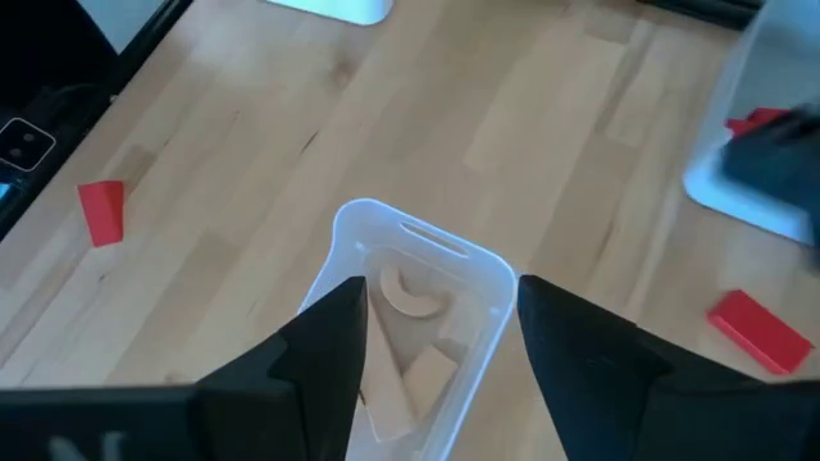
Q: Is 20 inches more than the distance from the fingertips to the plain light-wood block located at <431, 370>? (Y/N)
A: Y.
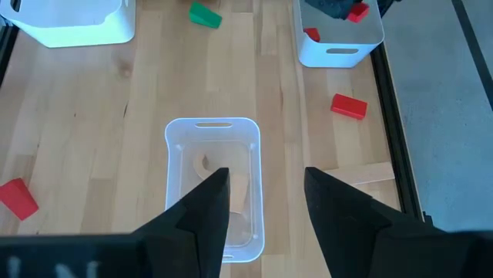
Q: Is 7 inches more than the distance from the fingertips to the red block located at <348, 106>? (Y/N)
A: N.
